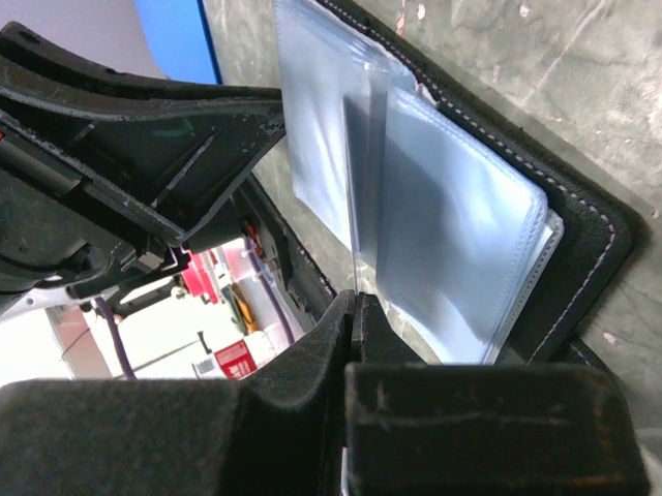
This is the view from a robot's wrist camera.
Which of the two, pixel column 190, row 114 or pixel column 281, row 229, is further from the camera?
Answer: That would be pixel column 281, row 229.
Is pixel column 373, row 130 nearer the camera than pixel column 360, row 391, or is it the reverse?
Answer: The nearer one is pixel column 360, row 391.
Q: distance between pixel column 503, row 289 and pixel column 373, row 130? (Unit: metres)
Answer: approx 0.064 metres
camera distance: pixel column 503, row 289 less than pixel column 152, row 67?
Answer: Yes.
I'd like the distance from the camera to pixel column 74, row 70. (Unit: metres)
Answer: I'd say 0.204 metres.
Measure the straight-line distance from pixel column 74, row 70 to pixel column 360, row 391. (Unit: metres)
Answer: That's roughly 0.222 metres.
